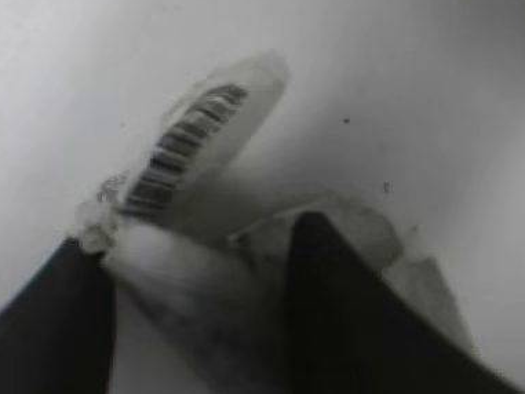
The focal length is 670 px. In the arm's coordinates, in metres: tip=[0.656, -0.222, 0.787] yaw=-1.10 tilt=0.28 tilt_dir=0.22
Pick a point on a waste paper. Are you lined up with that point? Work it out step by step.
Waste paper: at (207, 138)
Where the gripper would land: (203, 274)
Offset right in the image ≈ 0.000 m
Offset up in the image ≈ 0.026 m
Image right, in the arm's axes = (cos(yaw), sin(yaw)) = (cos(-1.10), sin(-1.10)) = (0.454, -0.891)
Image up, in the arm's axes = (-sin(yaw), cos(yaw)) = (0.891, 0.454)
Move = offset right · image right + offset up · image up = 0.000 · (0.454, -0.891) + 0.026 · (0.891, 0.454) = (0.023, 0.012) m
New position = tip + move = (0.656, -0.222) + (0.023, 0.012) = (0.679, -0.210) m
Distance to move = √(0.023² + 0.012²) = 0.026 m
Lined up (within 0.02 m)? 0.026 ≥ 0.02, so no
